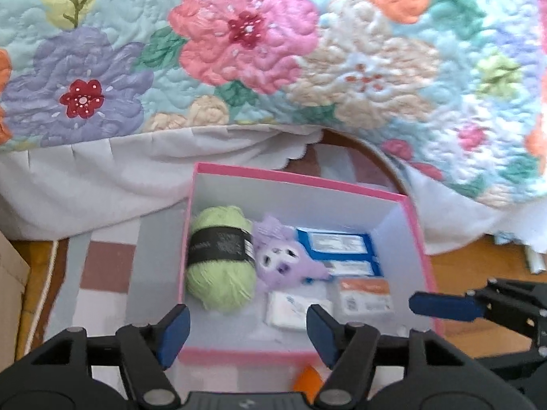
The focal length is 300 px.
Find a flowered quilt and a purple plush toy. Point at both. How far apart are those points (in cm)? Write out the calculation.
Flowered quilt: at (451, 82), depth ≈ 22.2 cm
Purple plush toy: at (283, 263), depth ≈ 35.8 cm
Difference across the image ≈ 25.3 cm
Depth difference = 35.8 - 22.2 = 13.6 cm
Distance = √(difference across the image² + depth difference²) = √(25.3² + 13.6²) = 28.7 cm
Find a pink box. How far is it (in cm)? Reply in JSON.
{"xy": [308, 202], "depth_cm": 38.0}
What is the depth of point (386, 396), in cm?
5.8
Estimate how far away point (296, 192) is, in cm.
36.4
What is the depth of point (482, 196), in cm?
33.2
